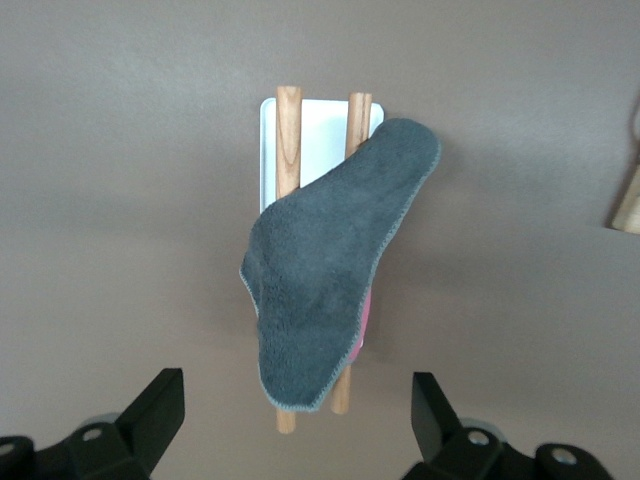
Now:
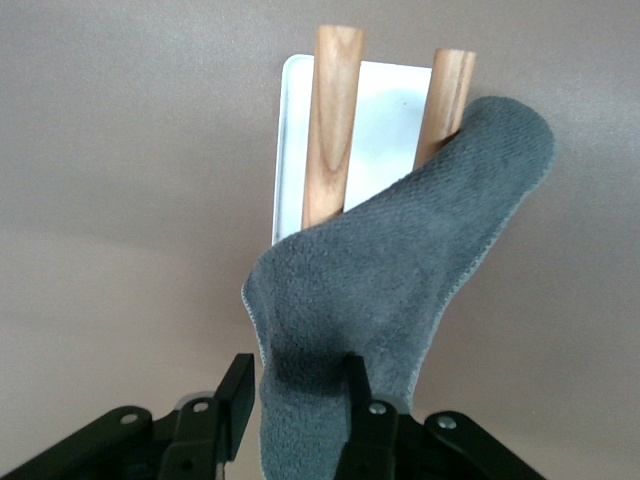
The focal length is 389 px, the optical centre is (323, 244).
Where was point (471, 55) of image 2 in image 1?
[368, 95]
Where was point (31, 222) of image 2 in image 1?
[74, 233]
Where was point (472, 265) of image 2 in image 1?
[393, 227]
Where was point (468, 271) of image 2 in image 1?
[391, 232]
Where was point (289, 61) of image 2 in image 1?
[264, 103]
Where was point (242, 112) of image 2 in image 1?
[233, 140]
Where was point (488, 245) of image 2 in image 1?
[402, 213]
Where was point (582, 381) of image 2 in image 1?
[508, 330]
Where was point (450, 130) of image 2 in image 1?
[362, 139]
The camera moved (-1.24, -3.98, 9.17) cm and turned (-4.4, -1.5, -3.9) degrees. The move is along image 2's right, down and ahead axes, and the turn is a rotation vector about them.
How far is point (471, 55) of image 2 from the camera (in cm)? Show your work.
In image 1: (368, 95)
Lens distortion: small
With the camera's turn undone = (368, 95) rotated by (4.4, 1.5, 3.9) degrees = (391, 63)
Parallax in x = 391 - 471 = -80 px
Pixels from centre = 391 - 323 = 68 px
Depth = (focal length * move right - pixels from centre * move ahead) / parallax = (389 * (-1.24) - 68 * 9.17) / (-80) = (-482.36 - 623.56) / (-80) = -1105.92 / (-80) = 13.8 cm
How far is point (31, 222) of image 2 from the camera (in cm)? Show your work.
In image 1: (74, 233)
Lens distortion: small
With the camera's turn undone = (74, 233) rotated by (4.4, 1.5, 3.9) degrees = (89, 187)
Parallax in x = 89 - 31 = 58 px
Pixels from centre = 89 - 323 = -234 px
Depth = (focal length * move right - pixels from centre * move ahead) / parallax = (389 * (-1.24) - (-234) * 9.17) / 58 = (-482.36 - (-2145.78)) / 58 = 1663.42 / 58 = 28.7 cm
